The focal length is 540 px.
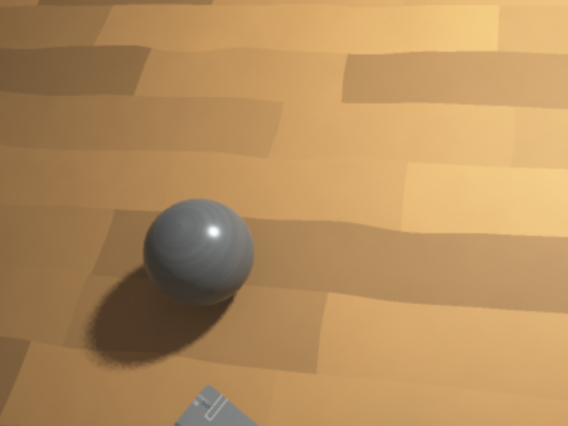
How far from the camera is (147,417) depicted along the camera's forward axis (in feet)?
1.099

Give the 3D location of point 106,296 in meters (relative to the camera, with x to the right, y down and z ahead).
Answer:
(-0.118, 0.058, 0.384)

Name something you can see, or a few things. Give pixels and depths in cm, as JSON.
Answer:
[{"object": "ball", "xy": [198, 252], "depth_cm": 31.2}]

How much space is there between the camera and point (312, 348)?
1.088 ft

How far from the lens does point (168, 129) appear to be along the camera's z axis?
44.8cm

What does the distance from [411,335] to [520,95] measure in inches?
7.98

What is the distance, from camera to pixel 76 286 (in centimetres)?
39.4

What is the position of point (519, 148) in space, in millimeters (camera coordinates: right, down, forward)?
(167, -46, 368)

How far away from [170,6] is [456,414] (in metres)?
0.425

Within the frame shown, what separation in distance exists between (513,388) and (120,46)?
0.426m

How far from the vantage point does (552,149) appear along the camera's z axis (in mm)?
361

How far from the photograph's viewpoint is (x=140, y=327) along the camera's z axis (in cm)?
36.7

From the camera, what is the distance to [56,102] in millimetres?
489

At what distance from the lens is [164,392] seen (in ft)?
1.117
